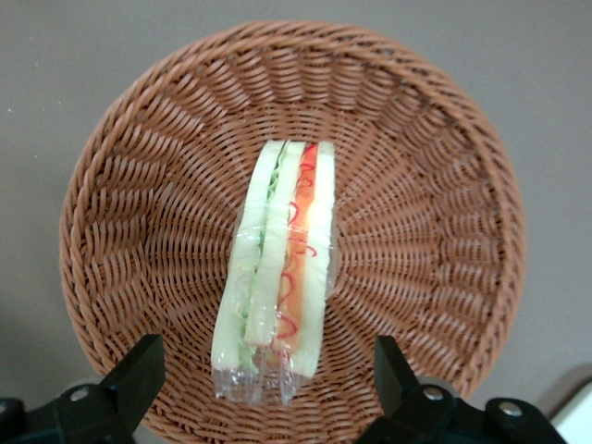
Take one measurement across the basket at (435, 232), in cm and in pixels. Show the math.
Actual size ≈ 28.6 cm
Edges: (59, 232), (524, 232)
Size in the image = 524 - 59 = 465 px
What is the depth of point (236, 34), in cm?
20.5
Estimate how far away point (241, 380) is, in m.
0.151
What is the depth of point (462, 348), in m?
0.242
